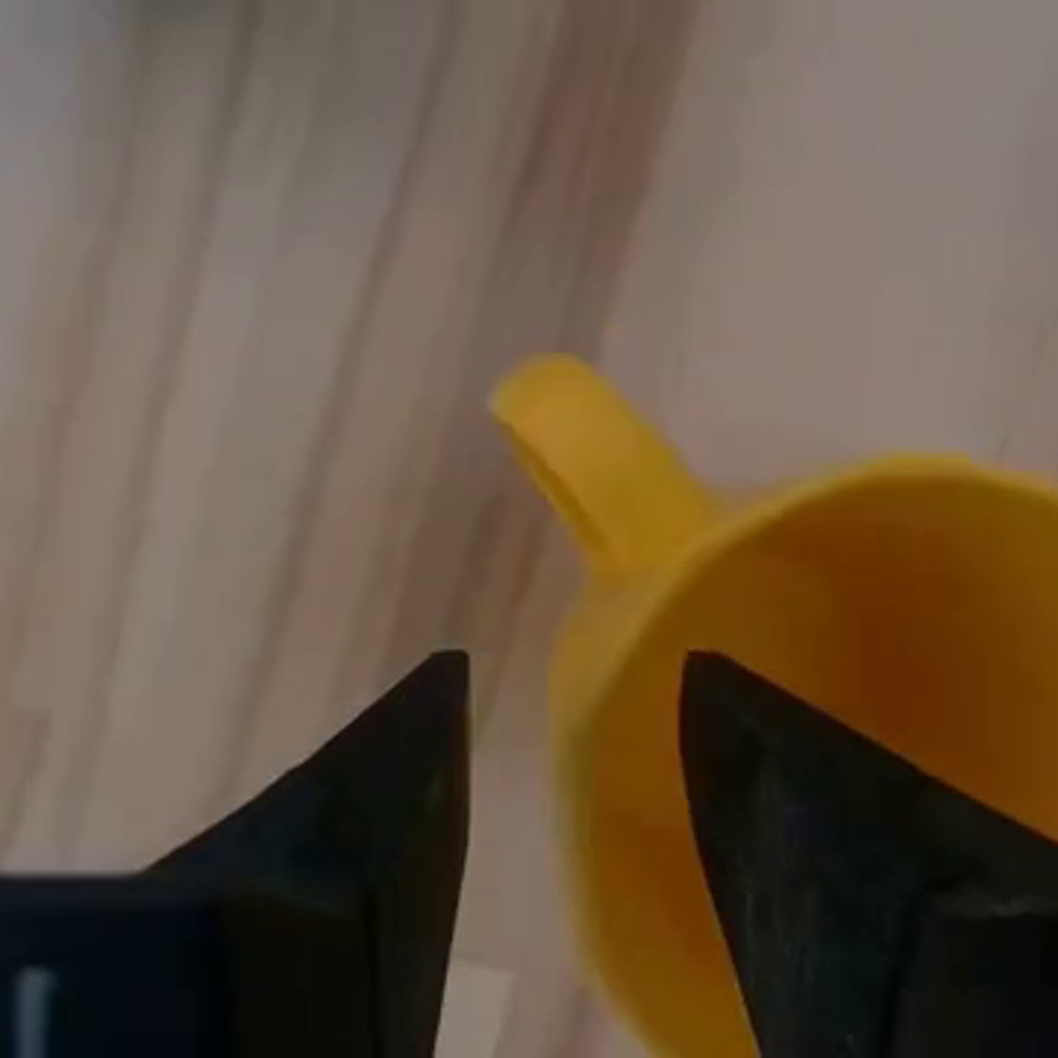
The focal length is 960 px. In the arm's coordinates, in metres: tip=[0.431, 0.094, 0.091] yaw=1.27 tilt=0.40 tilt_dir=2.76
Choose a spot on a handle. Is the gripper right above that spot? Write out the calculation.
Handle: pixel (633, 504)
Where the gripper would land: (540, 652)
Offset right in the image ~ 0.008 m
Offset up in the image ~ 0.025 m
Image right, in the arm's axes = (cos(yaw), sin(yaw)) = (cos(1.27), sin(1.27)) = (0.296, 0.955)
Image up, in the arm's axes = (-sin(yaw), cos(yaw)) = (-0.955, 0.296)
Move = offset right * image right + offset up * image up = 0.008 * (0.296, 0.955) + 0.025 * (-0.955, 0.296) = (-0.022, 0.015) m
New position = tip + move = (0.431, 0.094) + (-0.022, 0.015) = (0.409, 0.109) m
Distance to move = sqrt((-0.022)**2 + 0.015**2) = 0.027 m
Lined up (within 0.02 m)? 0.027 >= 0.02, so no
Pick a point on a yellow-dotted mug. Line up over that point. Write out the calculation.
Yellow-dotted mug: pixel (933, 589)
Where the gripper would land: (540, 652)
Offset right in the image ~ 0.064 m
Offset up in the image ~ 0.014 m
Image right, in the arm's axes = (cos(yaw), sin(yaw)) = (cos(1.27), sin(1.27)) = (0.296, 0.955)
Image up, in the arm's axes = (-sin(yaw), cos(yaw)) = (-0.955, 0.296)
Move = offset right * image right + offset up * image up = 0.064 * (0.296, 0.955) + 0.014 * (-0.955, 0.296) = (0.006, 0.065) m
New position = tip + move = (0.431, 0.094) + (0.006, 0.065) = (0.437, 0.159) m
Distance to move = sqrt(0.006**2 + 0.065**2) = 0.065 m
Lined up before the move (within 0.02 m)? 0.065 >= 0.02, so no
